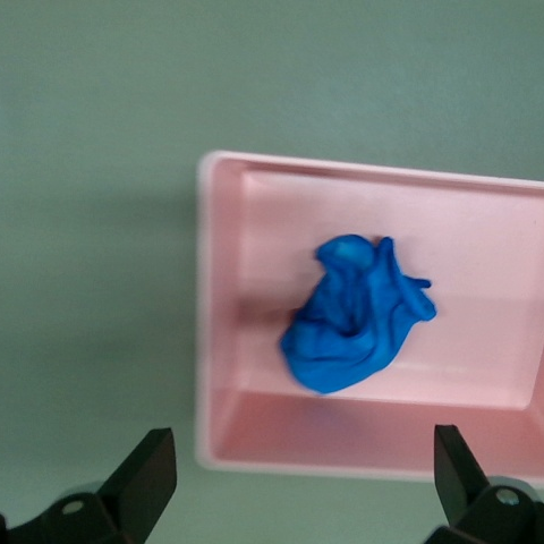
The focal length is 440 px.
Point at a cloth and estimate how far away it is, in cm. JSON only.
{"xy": [351, 328], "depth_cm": 39.0}
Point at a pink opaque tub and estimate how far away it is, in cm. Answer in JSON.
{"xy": [541, 269], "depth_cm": 40.4}
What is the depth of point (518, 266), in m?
0.403
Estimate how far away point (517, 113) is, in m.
0.368
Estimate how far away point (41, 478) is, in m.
0.461
